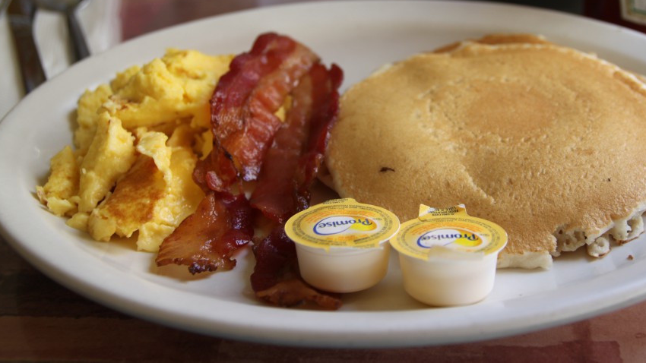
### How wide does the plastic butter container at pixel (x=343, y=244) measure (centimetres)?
3.2 cm

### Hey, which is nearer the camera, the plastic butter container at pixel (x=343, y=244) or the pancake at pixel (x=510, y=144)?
the plastic butter container

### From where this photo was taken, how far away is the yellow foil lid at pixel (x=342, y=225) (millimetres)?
380 mm

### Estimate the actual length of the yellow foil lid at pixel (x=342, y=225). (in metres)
0.040 m

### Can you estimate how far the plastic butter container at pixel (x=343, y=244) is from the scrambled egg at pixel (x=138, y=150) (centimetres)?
9.9 cm

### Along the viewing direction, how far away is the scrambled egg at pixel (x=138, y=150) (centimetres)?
42.0 cm

